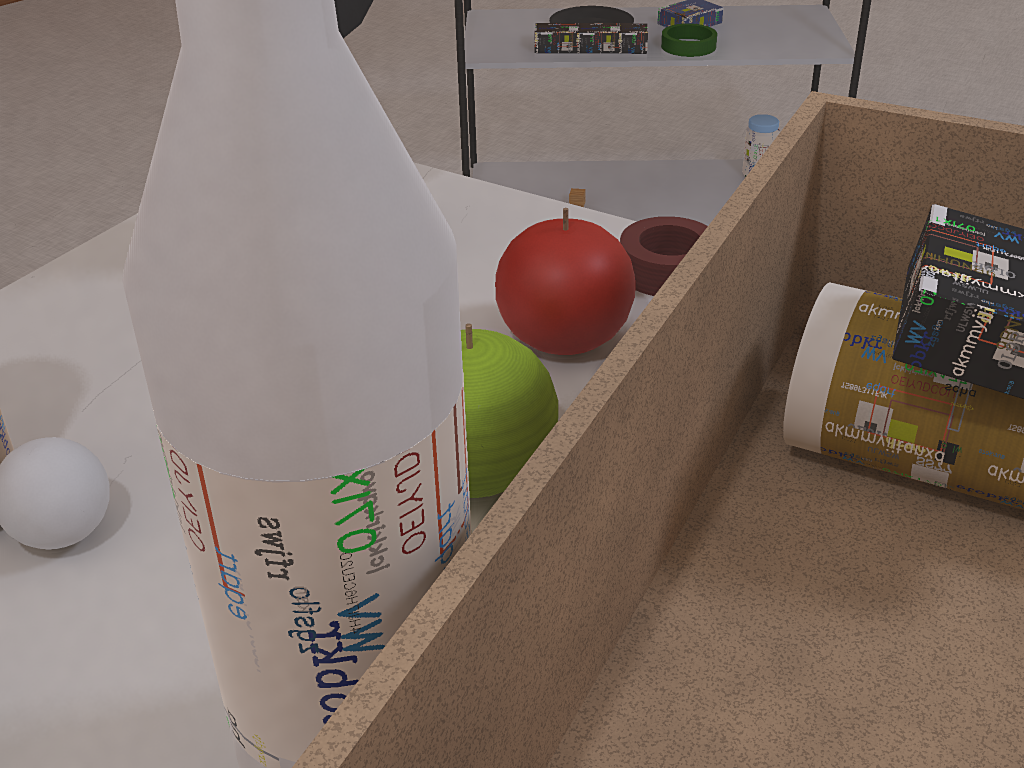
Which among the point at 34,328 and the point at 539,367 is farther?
the point at 34,328

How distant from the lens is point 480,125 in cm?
257.1

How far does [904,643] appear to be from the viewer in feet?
1.38

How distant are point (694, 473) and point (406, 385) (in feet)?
0.72

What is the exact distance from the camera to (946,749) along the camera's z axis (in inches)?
15.12

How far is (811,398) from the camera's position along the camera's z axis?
46.6 centimetres

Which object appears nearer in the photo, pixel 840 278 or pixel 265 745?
pixel 265 745

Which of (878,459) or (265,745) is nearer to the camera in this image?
(265,745)

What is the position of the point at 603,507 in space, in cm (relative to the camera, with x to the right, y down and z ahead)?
(2.8, 3.7, 36.5)

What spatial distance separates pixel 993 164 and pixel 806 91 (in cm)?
231.3

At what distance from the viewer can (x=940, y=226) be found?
438mm

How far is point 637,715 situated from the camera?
1.303ft

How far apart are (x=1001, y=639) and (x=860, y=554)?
0.190 feet

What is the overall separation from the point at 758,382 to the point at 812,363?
69 mm

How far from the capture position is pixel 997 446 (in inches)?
17.32

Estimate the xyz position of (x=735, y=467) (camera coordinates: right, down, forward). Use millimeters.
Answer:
(92, 34, 498)

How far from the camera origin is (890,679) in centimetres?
40.7
